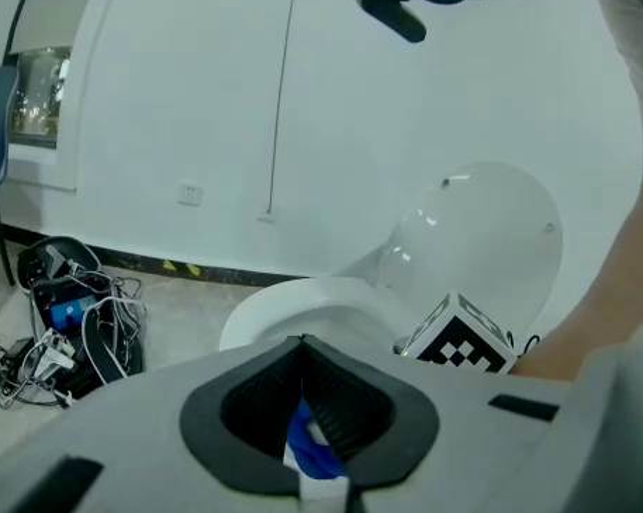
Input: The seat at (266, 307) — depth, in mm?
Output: That's 364mm.
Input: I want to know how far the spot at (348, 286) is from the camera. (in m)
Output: I'd estimate 0.510m.
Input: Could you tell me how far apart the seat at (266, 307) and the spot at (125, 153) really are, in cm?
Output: Looks like 81.1cm.
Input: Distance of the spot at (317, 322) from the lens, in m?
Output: Looks like 0.499m.
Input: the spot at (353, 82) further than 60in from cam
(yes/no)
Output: No.
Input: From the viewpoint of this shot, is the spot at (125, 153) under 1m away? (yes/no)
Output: Yes.
